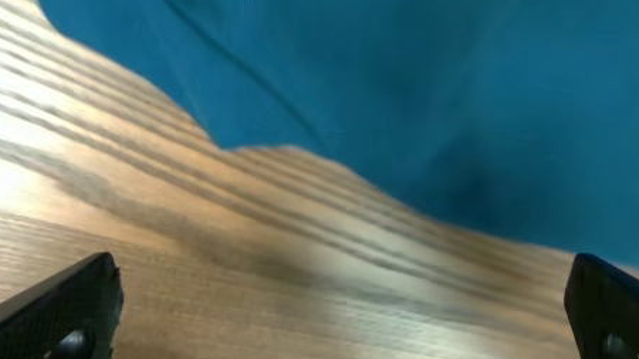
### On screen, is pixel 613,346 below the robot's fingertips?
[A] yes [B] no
[A] yes

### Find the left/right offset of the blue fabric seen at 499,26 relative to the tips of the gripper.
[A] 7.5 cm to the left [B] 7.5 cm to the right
[B] 7.5 cm to the right

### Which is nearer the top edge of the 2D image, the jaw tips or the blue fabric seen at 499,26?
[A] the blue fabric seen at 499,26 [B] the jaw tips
[A] the blue fabric seen at 499,26

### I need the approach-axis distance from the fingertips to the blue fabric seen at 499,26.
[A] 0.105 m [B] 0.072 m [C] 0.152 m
[C] 0.152 m

